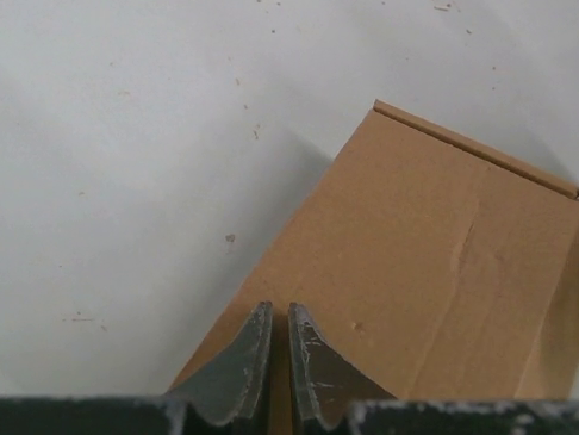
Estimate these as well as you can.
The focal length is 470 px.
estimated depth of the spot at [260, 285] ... 15.0 cm
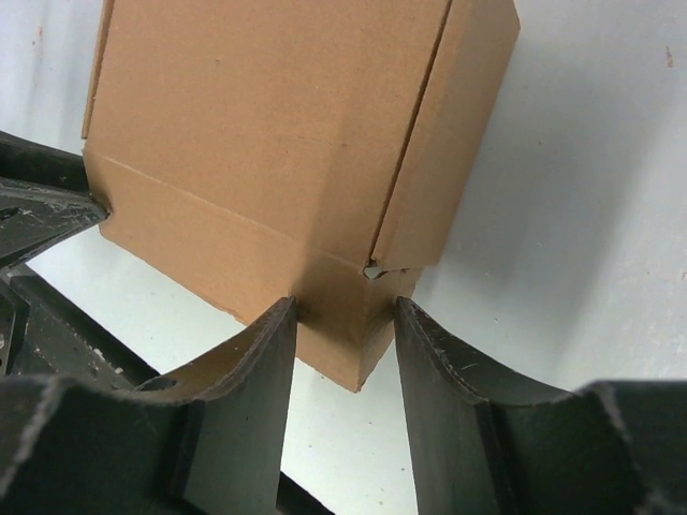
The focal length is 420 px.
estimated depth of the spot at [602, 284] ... 14.0 cm
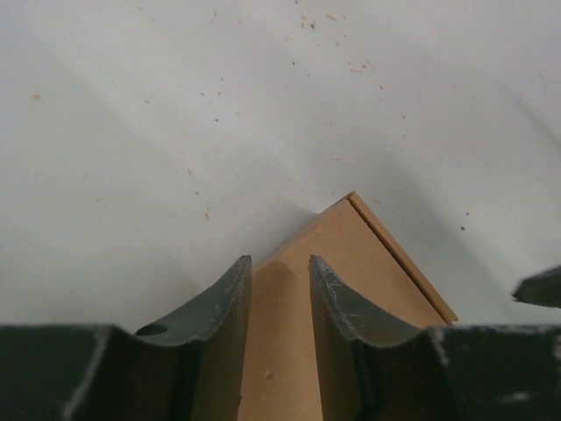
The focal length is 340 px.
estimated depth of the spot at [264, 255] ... 22.1 cm
